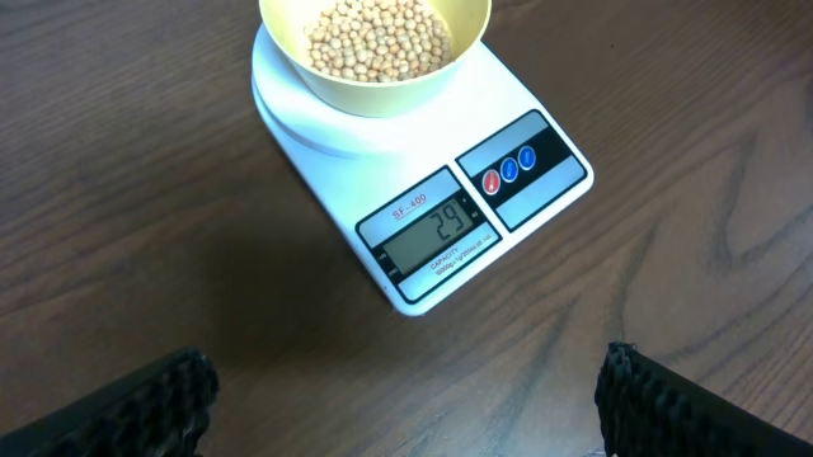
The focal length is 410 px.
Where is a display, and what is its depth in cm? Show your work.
Location: (445, 224)
Endpoints: (393, 260), (464, 211)
Apparent size = sqrt((464 - 393)**2 + (260 - 211)**2) = 86 px
Actual size ~ 5.1 cm
Depth = focal length * actual size / apparent size = 410 * 5.1 / 86 = 24.3 cm
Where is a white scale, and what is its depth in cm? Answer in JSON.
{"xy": [438, 182], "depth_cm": 24.4}
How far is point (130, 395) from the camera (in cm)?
7.0
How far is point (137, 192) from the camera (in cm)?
25.5
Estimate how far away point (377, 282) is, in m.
0.227
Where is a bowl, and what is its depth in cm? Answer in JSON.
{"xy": [362, 99], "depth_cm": 20.9}
